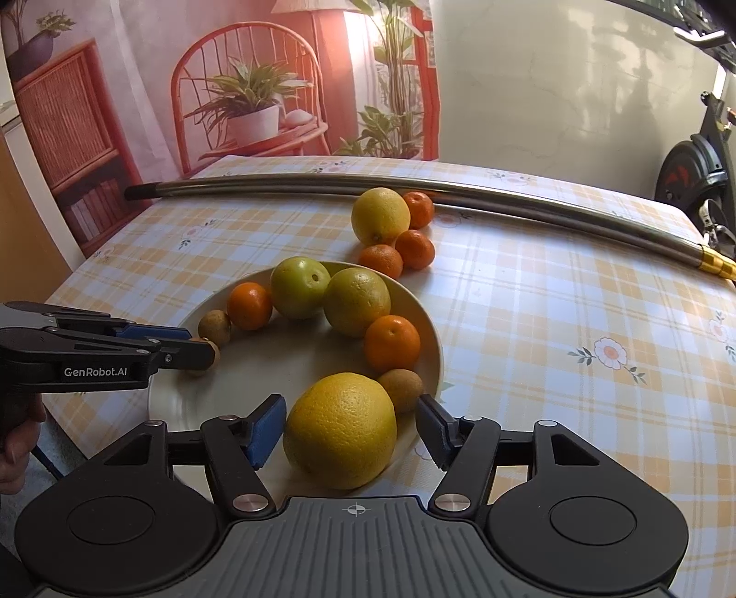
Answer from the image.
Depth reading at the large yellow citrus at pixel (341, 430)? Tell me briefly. About 11.9 cm from the camera.
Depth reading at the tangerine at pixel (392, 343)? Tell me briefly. About 20.1 cm from the camera.
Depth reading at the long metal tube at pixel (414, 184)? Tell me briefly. About 36.7 cm from the camera.
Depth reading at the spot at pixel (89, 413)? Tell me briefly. About 22.6 cm from the camera.
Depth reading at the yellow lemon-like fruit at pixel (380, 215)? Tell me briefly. About 29.1 cm from the camera.
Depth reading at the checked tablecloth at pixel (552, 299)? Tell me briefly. About 25.3 cm from the camera.
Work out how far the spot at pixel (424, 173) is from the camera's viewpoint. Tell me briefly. Roughly 45.2 cm from the viewpoint.
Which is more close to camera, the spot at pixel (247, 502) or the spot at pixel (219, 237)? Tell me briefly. It's the spot at pixel (247, 502).
